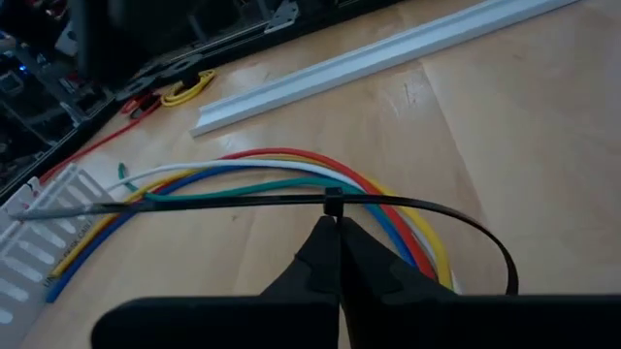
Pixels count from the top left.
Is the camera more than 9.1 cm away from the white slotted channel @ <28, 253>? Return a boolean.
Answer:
true
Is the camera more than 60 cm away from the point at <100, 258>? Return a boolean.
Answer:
false
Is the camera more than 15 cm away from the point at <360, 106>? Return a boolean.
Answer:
true
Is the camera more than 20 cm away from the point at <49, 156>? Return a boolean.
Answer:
true
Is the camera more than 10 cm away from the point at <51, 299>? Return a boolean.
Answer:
true
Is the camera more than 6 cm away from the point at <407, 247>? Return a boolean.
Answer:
true
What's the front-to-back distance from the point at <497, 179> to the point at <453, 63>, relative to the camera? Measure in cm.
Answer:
9.8 cm
